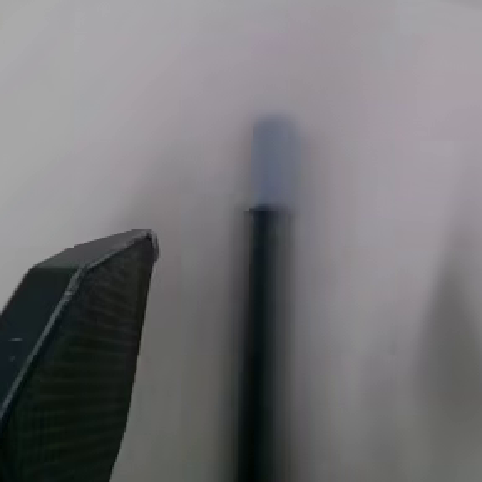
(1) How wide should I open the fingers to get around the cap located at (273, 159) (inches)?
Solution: Around 0.4 inches
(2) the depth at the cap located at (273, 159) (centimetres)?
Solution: Around 15.4 centimetres
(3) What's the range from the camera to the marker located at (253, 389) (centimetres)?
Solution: Around 12.3 centimetres
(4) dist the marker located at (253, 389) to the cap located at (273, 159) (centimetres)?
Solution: Around 5.5 centimetres
